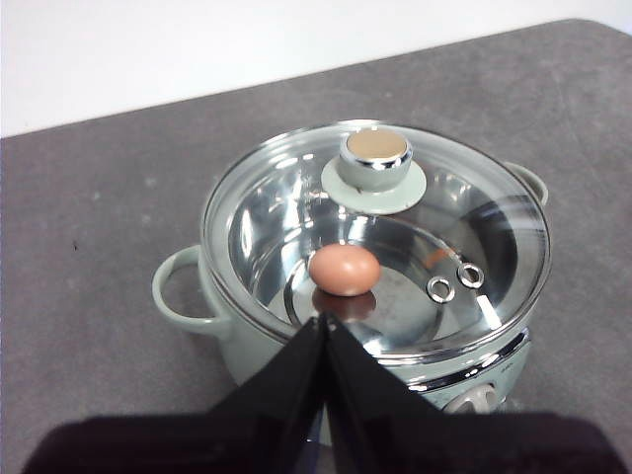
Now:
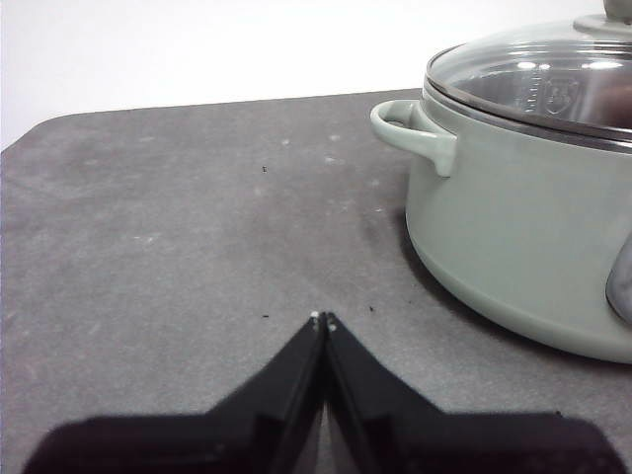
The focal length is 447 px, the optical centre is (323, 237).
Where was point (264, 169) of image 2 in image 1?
[74, 245]
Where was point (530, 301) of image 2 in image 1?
hidden
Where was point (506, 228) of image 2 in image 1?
hidden
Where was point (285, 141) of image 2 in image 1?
[96, 195]
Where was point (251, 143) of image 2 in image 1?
[56, 204]
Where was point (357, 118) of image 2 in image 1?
[174, 146]
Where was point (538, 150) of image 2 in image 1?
hidden
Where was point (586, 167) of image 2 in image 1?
hidden
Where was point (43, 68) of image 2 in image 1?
out of view
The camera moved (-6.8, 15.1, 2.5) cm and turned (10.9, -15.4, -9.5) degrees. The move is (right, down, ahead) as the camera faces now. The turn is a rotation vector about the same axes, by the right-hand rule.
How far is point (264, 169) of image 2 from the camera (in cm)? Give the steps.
Same point in image 1: (74, 245)
Lens distortion: small
Without the rotation = (74, 245) rotated by (-10.9, 15.4, 9.5) degrees = (207, 298)
Shift in y = 298 - 169 = 129 px
Pixels from centre = 298 - 237 = 61 px
Depth = (focal length · move down - pixels from centre · move ahead) / shift = (447 · 15.1 - 61 · 2.5) / 129 = (6749.7 - 152.5) / 129 = 6597.2 / 129 = 51.1 cm
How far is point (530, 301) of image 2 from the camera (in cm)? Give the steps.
Same point in image 1: hidden, so can't triangulate
Depth by eye ≈ 23.8 cm
